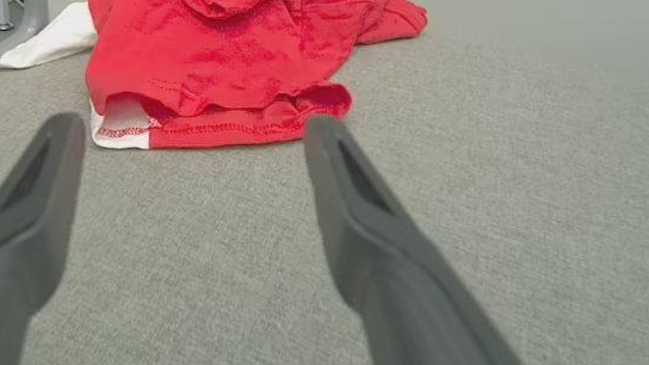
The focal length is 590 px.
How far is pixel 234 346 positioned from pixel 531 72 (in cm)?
30.8

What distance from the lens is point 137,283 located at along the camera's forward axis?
0.233 metres

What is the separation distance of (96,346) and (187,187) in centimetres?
8.8

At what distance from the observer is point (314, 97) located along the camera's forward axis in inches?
13.00

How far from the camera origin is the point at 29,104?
0.314 meters

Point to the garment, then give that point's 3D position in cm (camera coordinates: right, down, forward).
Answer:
(234, 22), at (-5.8, -10.4, 36.9)

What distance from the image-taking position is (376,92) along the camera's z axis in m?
0.369

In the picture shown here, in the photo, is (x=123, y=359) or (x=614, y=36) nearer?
(x=123, y=359)

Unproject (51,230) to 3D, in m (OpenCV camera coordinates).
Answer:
(-0.037, 0.007, 0.077)

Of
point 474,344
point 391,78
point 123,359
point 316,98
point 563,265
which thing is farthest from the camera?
point 391,78

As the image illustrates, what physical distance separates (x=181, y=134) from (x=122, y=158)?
0.115 feet

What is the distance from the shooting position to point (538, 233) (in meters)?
0.290

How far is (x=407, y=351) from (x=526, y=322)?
0.649 ft

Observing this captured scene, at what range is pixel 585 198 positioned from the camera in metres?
0.316

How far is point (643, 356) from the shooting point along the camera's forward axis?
25.0 cm

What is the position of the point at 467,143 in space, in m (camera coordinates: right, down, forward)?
(0.076, -0.022, 0.338)

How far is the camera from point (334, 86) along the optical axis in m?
0.325

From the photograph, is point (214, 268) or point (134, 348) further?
point (214, 268)
